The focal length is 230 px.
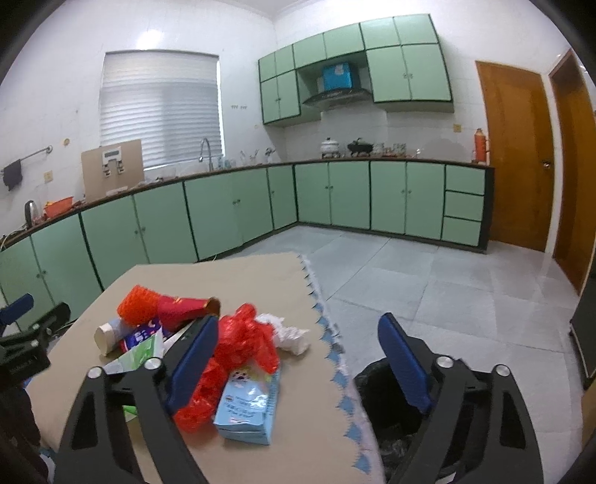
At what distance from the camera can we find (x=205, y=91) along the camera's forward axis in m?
2.03

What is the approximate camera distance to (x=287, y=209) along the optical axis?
8.839ft

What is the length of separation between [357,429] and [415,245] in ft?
6.81

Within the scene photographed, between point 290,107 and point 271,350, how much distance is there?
2.96 meters

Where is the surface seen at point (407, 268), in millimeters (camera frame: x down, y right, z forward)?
(109, 806, 1560)

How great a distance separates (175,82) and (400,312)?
9.665 feet

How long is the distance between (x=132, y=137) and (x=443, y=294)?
9.425 ft

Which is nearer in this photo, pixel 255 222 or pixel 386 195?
pixel 386 195

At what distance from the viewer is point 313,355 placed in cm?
27.9

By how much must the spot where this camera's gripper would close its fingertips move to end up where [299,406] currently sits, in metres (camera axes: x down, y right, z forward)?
(0.131, 0.000, 0.081)

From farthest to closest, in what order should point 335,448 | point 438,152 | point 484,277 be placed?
point 438,152 → point 484,277 → point 335,448

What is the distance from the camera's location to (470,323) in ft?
2.99

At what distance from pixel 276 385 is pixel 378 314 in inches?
39.59

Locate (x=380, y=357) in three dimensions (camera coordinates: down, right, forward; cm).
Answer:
(43.9, 34.2, 85.0)

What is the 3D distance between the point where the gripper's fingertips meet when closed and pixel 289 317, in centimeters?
23.8

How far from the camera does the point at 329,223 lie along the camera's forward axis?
8.580 feet

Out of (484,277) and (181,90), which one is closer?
(484,277)

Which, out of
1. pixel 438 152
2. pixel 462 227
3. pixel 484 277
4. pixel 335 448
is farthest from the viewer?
pixel 438 152

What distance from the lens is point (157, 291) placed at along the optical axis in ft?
1.54

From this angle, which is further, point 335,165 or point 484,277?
point 335,165

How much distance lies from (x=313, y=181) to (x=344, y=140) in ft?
2.50

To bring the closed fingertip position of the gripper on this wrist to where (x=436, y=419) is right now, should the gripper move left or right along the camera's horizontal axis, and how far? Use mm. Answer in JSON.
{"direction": "right", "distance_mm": 38}

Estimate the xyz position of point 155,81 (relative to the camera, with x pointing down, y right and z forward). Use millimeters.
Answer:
(-1808, -1503, 1524)

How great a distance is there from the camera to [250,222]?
227.1 cm

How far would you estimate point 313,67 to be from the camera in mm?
2126

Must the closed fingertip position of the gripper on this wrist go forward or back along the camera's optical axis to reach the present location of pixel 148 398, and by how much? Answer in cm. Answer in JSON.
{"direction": "back", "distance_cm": 7.9}

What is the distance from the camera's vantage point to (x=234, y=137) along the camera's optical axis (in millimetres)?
2511
